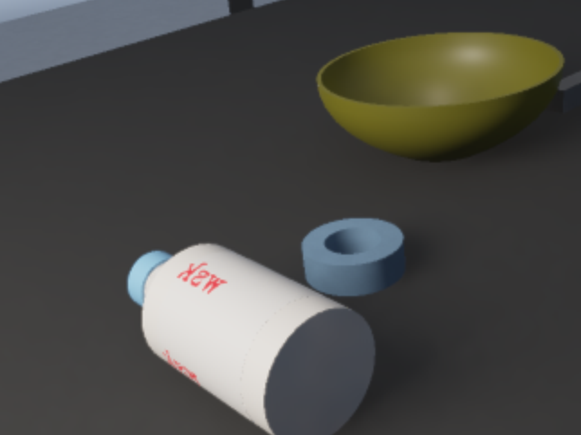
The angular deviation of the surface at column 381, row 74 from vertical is 31 degrees.
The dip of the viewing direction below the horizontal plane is 25 degrees.
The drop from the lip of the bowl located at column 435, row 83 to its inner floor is 58 millimetres.
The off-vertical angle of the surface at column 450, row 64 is 31 degrees.
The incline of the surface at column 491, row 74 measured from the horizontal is 51 degrees.
